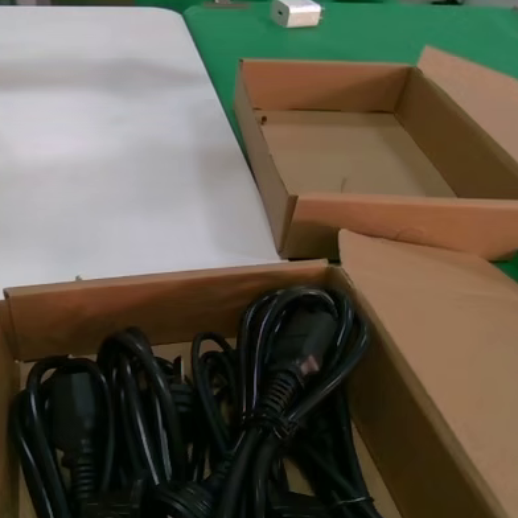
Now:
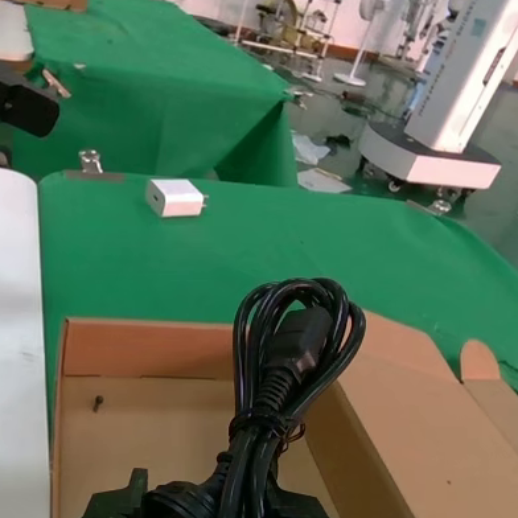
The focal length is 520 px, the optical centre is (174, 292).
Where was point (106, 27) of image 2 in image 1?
out of view
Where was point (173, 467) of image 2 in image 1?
[321, 150]
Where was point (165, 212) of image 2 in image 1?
[289, 23]
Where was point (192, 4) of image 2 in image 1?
out of view
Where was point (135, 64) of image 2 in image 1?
out of view
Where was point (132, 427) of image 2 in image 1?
[289, 133]
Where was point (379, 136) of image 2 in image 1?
out of view
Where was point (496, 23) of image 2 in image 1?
out of view
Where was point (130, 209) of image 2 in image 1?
[259, 25]
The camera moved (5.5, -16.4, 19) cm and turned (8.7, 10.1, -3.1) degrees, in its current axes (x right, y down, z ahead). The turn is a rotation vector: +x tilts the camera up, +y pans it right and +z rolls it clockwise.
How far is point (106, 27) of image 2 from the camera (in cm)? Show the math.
Same point in image 1: out of view, so can't triangulate
Estimated depth ≈ 138.5 cm
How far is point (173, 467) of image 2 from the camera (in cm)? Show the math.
Same point in image 1: (321, 150)
Lens distortion: small
Corrected for the turn = (321, 150) rotated by (-8.7, -10.1, 3.1) degrees = (228, 241)
Parallax in y = 241 − 467 = -226 px
Pixels from centre = 241 − 292 = -51 px
Depth = (focal length × move down − pixels from centre × move ahead) / parallax = (520 × (-16.4) − (-51) × 19) / (-226) = (-8528 − (-969)) / (-226) = -7559 / (-226) = 33.4 cm
